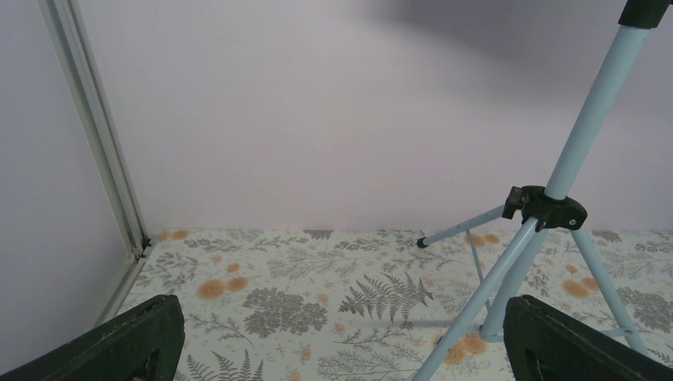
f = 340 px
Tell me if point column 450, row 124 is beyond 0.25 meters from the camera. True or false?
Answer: true
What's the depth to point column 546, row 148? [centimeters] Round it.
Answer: 62 centimeters.
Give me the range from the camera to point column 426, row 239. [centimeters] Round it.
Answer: Around 62 centimeters.
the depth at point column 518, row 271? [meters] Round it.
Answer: Around 0.38 meters.
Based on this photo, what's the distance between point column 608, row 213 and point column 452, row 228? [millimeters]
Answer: roughly 432 millimeters
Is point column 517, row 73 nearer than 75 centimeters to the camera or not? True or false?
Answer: true
